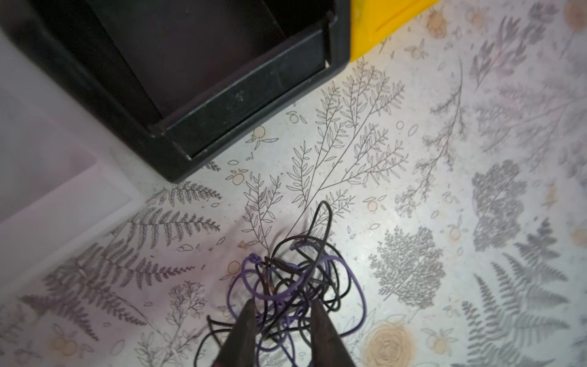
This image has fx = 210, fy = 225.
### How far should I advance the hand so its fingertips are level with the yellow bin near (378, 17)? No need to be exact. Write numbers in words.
Eight centimetres.

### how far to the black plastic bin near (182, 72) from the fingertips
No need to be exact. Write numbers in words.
Fourteen centimetres.

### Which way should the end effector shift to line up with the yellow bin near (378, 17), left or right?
Right.

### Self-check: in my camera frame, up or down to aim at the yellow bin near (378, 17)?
Up.

